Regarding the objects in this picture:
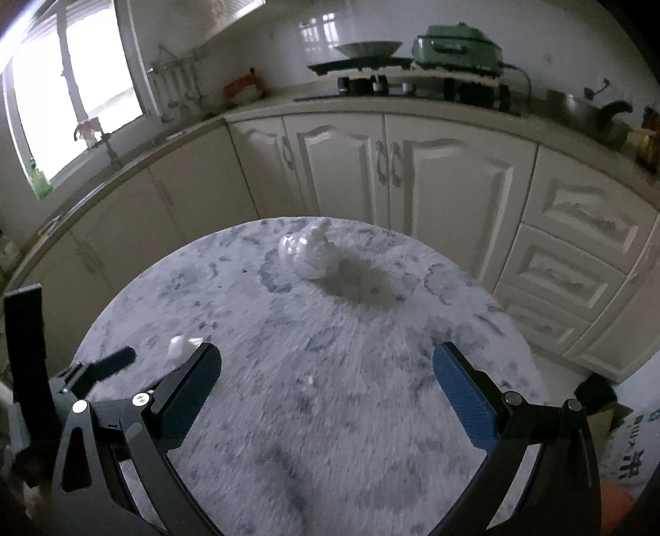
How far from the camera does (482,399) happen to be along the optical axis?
67mm

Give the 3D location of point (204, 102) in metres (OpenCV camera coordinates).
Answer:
(-0.817, -1.099, 1.274)

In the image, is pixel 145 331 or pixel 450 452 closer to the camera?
pixel 450 452

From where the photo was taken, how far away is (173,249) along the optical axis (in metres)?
1.058

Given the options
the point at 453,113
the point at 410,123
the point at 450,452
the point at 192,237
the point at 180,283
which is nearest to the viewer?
the point at 450,452

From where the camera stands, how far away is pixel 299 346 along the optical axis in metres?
0.210

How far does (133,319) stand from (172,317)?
0.078m

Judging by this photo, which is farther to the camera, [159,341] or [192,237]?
[192,237]

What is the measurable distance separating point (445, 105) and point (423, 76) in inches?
7.04

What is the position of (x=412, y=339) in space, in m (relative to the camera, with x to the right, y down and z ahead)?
(0.068, 0.058, 0.197)

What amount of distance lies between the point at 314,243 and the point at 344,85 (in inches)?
33.56

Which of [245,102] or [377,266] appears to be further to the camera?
[245,102]

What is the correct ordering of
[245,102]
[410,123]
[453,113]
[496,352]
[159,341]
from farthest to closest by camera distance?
1. [245,102]
2. [410,123]
3. [453,113]
4. [159,341]
5. [496,352]

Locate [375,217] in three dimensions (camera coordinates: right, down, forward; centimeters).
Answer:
(16.0, -17.7, 87.9)

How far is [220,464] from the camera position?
138 millimetres

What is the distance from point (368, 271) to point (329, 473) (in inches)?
7.42

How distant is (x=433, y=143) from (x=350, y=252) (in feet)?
1.568

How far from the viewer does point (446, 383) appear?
0.312ft

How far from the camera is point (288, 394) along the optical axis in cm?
17.9

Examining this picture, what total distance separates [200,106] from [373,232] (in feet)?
5.457

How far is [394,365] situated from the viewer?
0.183 meters

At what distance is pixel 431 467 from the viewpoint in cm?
12.1

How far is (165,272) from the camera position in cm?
31.9
